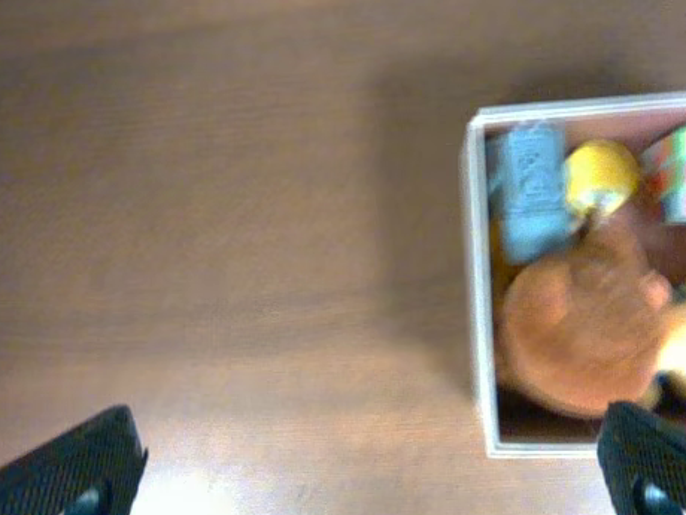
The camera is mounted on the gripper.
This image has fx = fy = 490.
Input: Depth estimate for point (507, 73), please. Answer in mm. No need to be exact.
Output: 360mm or so.
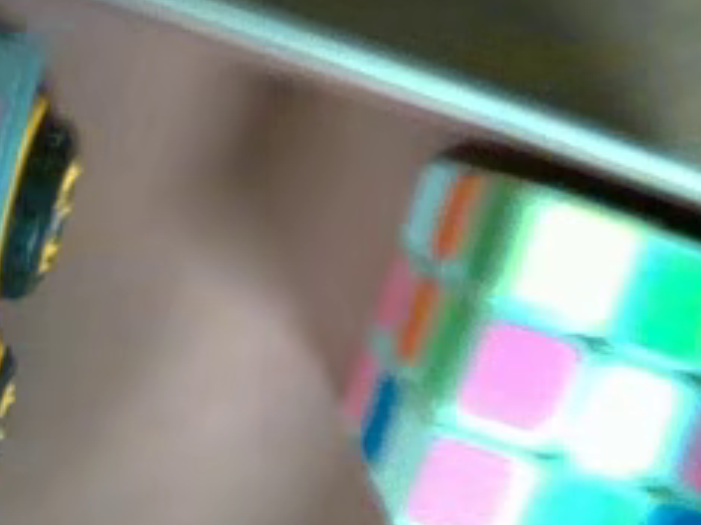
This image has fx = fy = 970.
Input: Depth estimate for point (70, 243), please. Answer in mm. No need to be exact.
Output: 187mm or so.
